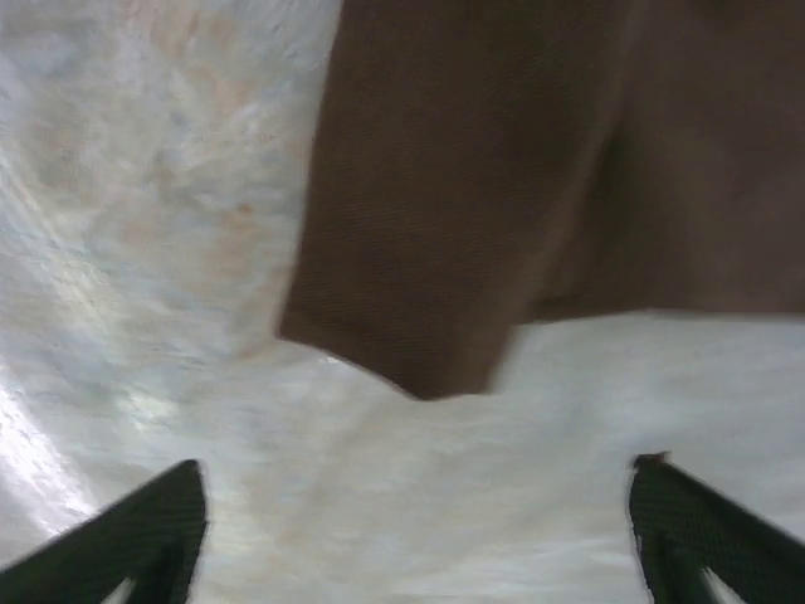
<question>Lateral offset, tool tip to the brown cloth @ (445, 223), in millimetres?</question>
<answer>11 mm to the right.</answer>
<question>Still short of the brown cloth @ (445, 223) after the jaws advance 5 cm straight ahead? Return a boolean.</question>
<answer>True</answer>
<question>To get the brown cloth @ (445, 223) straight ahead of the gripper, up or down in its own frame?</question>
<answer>Up.</answer>
